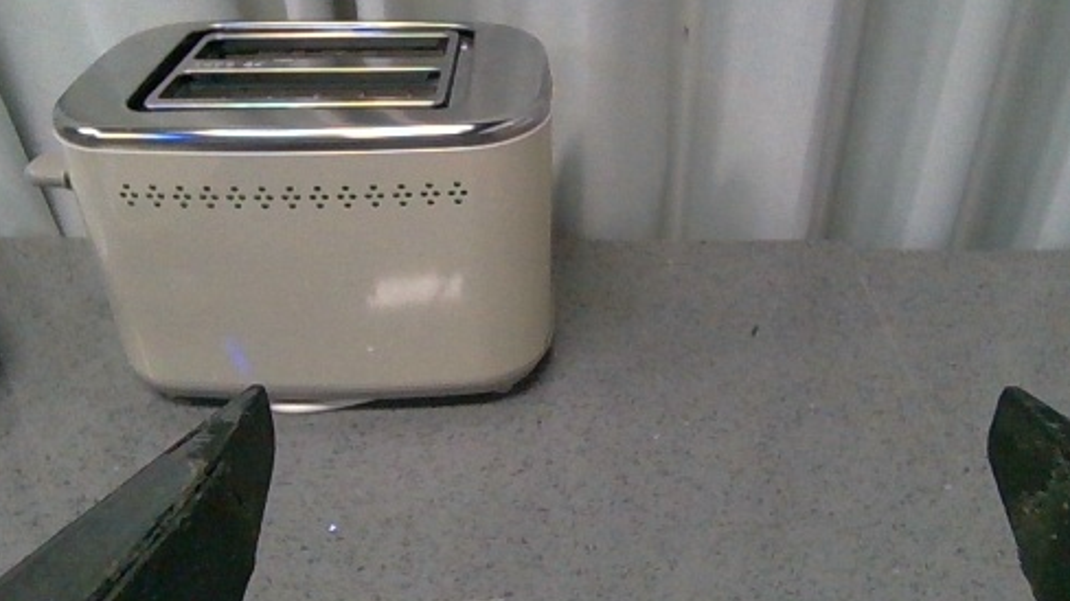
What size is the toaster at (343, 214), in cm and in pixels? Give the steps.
True size ≈ 23.5 cm
Edge pixels: (82, 214), (549, 214)
Size in pixels = 549 - 82 = 467 px
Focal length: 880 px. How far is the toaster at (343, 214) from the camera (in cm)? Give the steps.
Distance = focal length * true size / size in pixels = 880 * 23.5 / 467 = 44.3 cm
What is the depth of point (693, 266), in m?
0.636
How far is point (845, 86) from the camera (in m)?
0.623
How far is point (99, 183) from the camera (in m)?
0.419
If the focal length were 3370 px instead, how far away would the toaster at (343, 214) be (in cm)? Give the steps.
Distance = focal length * true size / size in pixels = 3370 * 23.5 / 467 = 169.6 cm
